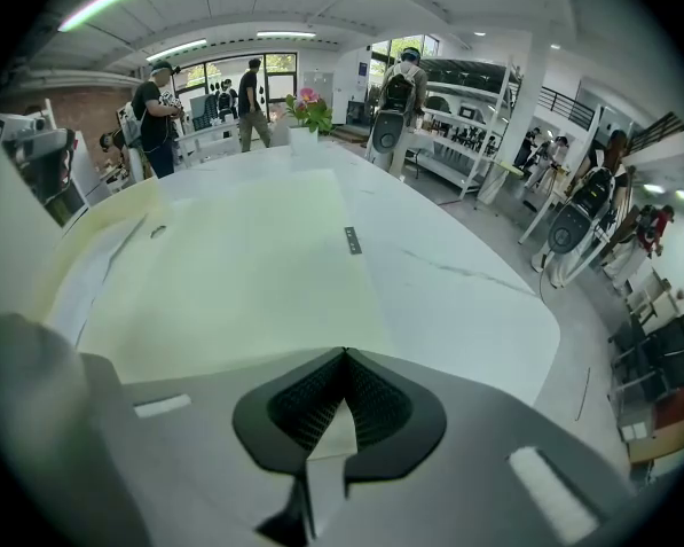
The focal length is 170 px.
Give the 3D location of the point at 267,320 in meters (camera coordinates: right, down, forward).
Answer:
(-0.060, 0.038, 0.133)

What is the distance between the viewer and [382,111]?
125.1cm

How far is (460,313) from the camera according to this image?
142mm

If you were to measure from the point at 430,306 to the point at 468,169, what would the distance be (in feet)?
11.729

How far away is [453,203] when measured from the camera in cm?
188.6

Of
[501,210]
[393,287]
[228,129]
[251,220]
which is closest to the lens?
[393,287]

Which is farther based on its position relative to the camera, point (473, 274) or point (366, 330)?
point (473, 274)

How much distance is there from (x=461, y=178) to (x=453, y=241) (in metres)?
2.762

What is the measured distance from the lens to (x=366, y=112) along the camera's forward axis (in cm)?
423.2

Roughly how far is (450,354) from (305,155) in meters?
0.480

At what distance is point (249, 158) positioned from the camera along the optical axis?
36.6 centimetres

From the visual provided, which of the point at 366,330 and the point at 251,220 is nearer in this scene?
the point at 366,330

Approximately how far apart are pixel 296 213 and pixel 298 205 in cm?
2.0

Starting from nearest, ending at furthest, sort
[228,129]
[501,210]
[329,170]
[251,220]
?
[251,220] → [329,170] → [228,129] → [501,210]

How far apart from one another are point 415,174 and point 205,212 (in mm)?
2893

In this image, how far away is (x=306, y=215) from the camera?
0.719ft

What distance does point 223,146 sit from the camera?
1.267 metres

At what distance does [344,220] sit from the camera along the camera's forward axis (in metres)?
0.216

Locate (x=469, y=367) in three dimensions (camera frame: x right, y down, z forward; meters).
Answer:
(0.103, 0.078, 0.112)

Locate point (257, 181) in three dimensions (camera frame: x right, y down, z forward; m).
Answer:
(-0.158, -0.168, 0.279)

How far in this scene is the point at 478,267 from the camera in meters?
0.180

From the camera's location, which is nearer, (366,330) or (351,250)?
(366,330)

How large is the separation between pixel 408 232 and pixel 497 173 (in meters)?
2.837
